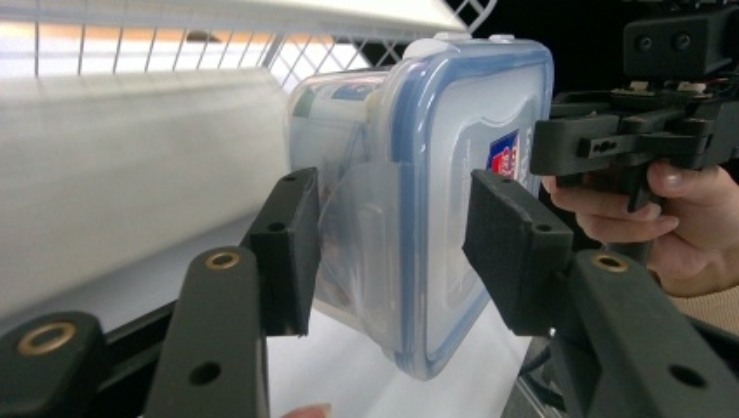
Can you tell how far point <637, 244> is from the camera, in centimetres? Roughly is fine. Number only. 22
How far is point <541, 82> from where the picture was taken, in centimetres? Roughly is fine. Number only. 16
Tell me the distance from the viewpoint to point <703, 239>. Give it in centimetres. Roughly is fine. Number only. 21
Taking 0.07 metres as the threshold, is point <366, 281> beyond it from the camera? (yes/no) Yes
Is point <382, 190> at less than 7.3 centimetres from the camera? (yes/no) No
